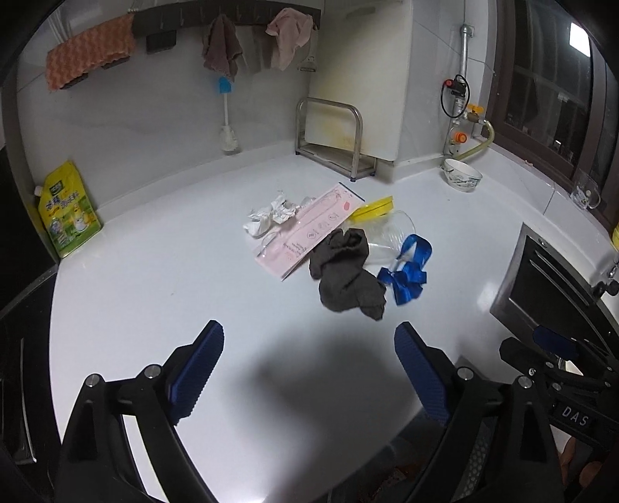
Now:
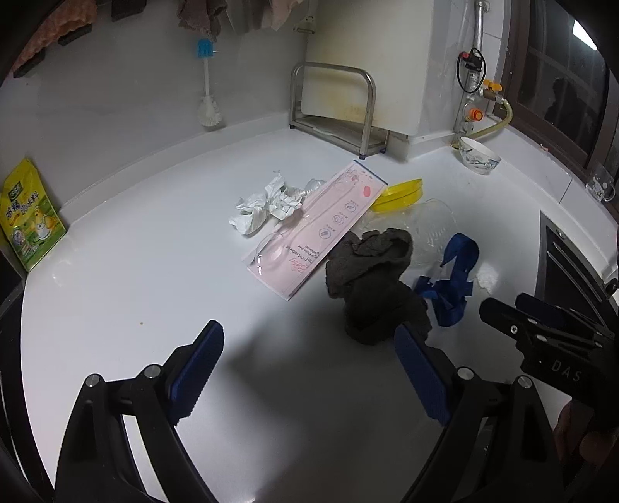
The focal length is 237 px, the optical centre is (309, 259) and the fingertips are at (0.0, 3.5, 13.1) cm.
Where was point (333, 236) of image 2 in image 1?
[317, 237]
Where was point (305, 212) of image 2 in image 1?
[298, 220]
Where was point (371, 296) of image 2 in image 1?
[338, 275]
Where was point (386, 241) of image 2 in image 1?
[347, 236]
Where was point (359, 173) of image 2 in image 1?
[342, 192]
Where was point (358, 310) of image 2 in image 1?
[328, 285]
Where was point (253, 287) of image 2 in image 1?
[258, 271]
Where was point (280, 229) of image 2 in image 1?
[279, 231]
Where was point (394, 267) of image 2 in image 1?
[356, 256]
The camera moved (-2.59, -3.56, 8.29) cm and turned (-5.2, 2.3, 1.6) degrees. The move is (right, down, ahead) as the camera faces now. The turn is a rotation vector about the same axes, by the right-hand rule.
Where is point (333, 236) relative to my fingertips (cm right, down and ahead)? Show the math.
Same point in image 1: (317, 237)
Lens distortion: small
Corrected for the turn = (317, 237) rotated by (5.2, -2.3, -1.6) degrees = (307, 215)
Shift in x = 307 - 333 = -26 px
Pixels from centre = 307 - 309 = -2 px
Depth = (focal length × move right - pixels from centre × move ahead) / shift = (237 × (-2.59) - (-2) × 8.29) / (-26) = (-613.83 - (-16.58)) / (-26) = -597.25 / (-26) = 23.0 cm
Right of the camera = (x - centre x) × depth / focal length = (333 - 309) × 23.0 / 237 = 2.3 cm
Down from the camera = (y - centre y) × depth / focal length = (236 - 259) × 23.0 / 237 = -2.2 cm
Offset = (right, down, depth) - fingertips = (2.3, -2.2, 23.0) - (0.0, 3.5, 13.1) = (2.3, -5.7, 9.9) cm
Between the fingers? no
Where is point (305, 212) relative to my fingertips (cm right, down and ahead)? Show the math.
Same point in image 1: (298, 220)
Lens distortion: small
Corrected for the turn = (298, 220) rotated by (5.2, -2.3, -1.6) degrees = (287, 198)
Shift in x = 287 - 305 = -18 px
Pixels from centre = 287 - 309 = -22 px
Depth = (focal length × move right - pixels from centre × move ahead) / shift = (237 × (-2.59) - (-22) × 8.29) / (-18) = (-613.83 - (-182.38)) / (-18) = -431.45 / (-18) = 24.0 cm
Right of the camera = (x - centre x) × depth / focal length = (305 - 309) × 24.0 / 237 = -0.4 cm
Down from the camera = (y - centre y) × depth / focal length = (212 - 259) × 24.0 / 237 = -4.8 cm
Offset = (right, down, depth) - fingertips = (-0.4, -4.8, 24.0) - (0.0, 3.5, 13.1) = (-0.4, -8.3, 10.9) cm
Between the fingers? no
